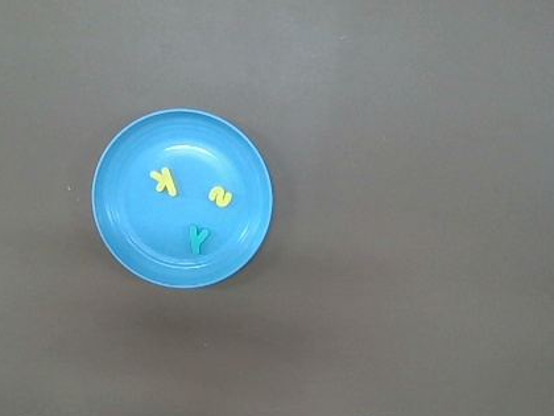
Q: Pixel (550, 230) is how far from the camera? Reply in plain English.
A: Roughly 24.5 in from the viewpoint.
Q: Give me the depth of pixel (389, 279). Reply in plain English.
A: Around 24.2 in.
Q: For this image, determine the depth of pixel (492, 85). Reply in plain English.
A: Approximately 23.3 in.
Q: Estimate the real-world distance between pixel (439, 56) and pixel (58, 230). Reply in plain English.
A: I'd say 18.6 in.
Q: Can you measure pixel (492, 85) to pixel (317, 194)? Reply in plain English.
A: About 8.9 in, straight-line.
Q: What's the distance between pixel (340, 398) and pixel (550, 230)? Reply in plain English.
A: Roughly 12.5 in.
